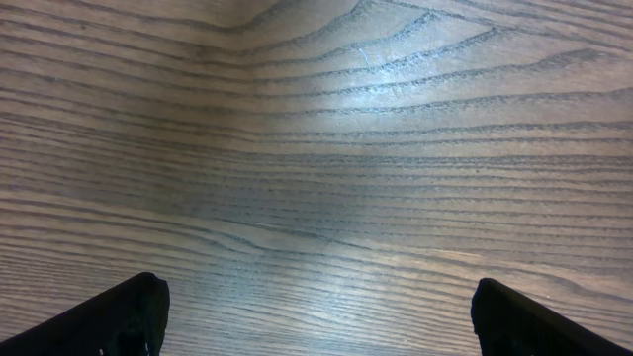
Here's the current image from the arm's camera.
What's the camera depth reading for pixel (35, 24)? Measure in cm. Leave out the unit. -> 14.5
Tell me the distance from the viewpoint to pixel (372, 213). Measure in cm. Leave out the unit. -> 18.0
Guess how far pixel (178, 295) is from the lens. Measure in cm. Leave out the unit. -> 19.1
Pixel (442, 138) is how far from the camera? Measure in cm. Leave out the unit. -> 16.9
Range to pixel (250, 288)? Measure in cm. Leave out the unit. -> 19.2
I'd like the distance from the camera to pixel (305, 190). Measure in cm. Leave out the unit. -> 17.5
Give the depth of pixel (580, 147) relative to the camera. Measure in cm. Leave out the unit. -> 17.3
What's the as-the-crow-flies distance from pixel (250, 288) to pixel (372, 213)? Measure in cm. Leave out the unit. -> 8.5
